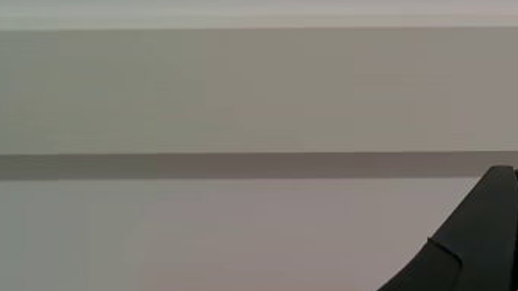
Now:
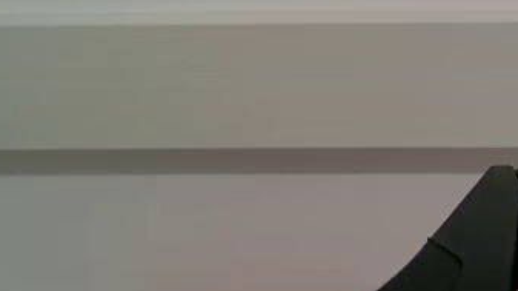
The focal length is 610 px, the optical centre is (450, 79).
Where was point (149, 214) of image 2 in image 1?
[316, 75]
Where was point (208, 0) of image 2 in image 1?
out of view
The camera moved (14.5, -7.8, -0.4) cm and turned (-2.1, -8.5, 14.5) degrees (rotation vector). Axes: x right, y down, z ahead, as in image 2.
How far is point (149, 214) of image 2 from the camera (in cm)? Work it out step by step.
Match in image 1: (316, 75)
Lens distortion: small
With the camera's turn undone = (316, 75) rotated by (2.1, 8.5, -14.5) degrees = (408, 75)
Parallax in x = 408 - 149 = 259 px
Pixels from centre = 408 - 450 = -42 px
Depth = (focal length * move right - pixels from centre * move ahead) / parallax = (610 * 14.5 - (-42) * (-0.4)) / 259 = (8845 - 16.8) / 259 = 8828.2 / 259 = 34.1 cm
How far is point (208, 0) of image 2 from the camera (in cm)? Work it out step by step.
Match in image 1: out of view, so can't triangulate
Depth: about 29.2 cm
